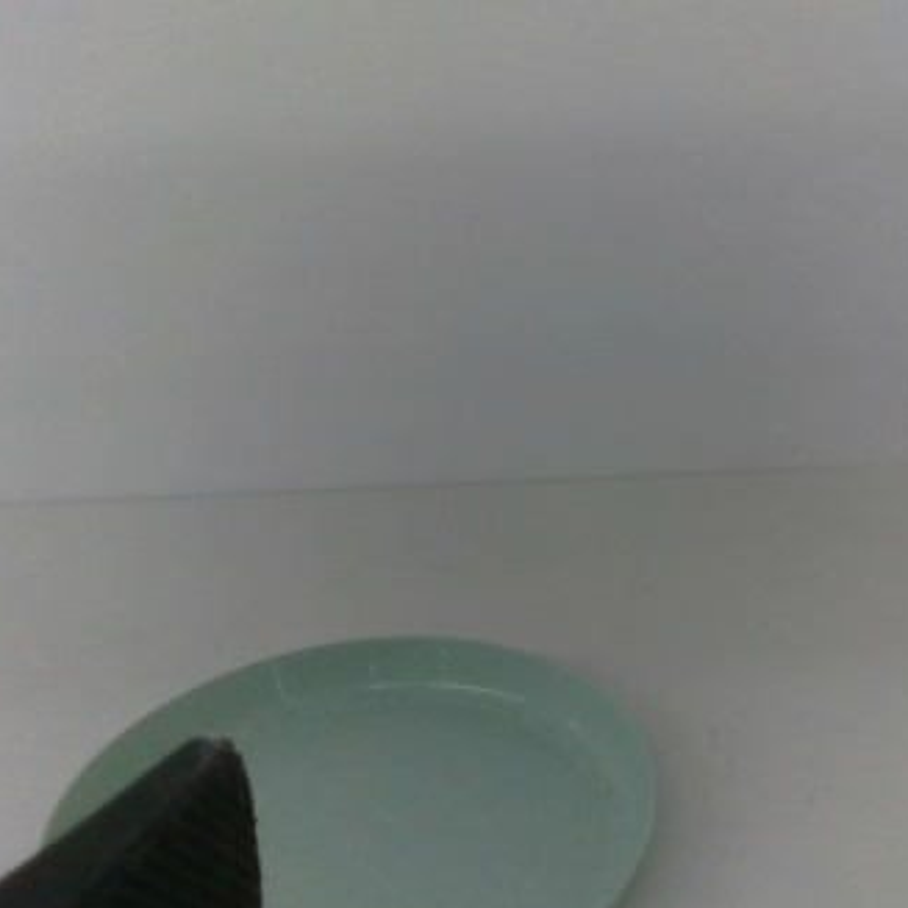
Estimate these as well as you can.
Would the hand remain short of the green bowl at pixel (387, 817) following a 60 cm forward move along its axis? no
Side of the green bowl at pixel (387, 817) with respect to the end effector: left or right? left
